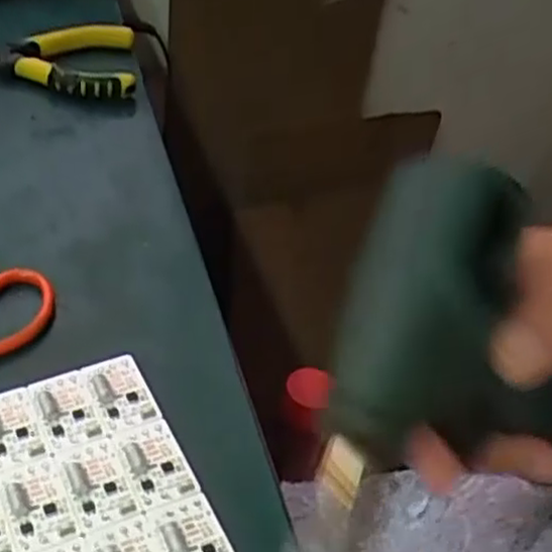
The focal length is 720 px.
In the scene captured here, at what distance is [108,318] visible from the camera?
35.4 centimetres

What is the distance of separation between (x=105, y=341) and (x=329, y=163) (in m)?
0.61

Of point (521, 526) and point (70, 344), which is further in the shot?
point (70, 344)

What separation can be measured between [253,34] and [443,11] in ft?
0.64

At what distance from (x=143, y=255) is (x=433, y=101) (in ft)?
1.93

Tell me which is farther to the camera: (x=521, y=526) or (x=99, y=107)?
(x=99, y=107)

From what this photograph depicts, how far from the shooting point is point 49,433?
11.66 inches

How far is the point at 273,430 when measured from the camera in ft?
2.70

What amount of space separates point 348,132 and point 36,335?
0.60m

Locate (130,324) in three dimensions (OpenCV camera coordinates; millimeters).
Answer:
(-73, 24, 354)

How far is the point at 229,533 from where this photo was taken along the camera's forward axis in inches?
10.87

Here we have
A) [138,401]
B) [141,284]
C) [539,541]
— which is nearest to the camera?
[539,541]

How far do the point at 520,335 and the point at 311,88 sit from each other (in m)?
0.85

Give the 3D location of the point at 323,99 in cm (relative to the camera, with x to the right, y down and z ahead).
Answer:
(6.0, -24.3, 107.0)

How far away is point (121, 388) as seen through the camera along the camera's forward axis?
319 millimetres

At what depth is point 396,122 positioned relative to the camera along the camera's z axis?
0.89 meters

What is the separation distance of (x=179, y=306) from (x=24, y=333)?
0.08 meters

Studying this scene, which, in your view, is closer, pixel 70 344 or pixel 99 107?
pixel 70 344

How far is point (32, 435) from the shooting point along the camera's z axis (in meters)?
0.29

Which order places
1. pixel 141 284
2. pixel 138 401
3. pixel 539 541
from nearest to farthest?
pixel 539 541, pixel 138 401, pixel 141 284

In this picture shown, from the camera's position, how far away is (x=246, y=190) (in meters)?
0.92

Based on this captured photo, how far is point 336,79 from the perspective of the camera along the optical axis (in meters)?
1.03

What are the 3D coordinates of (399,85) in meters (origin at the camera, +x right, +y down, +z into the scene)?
(0.128, -0.204, 0.852)
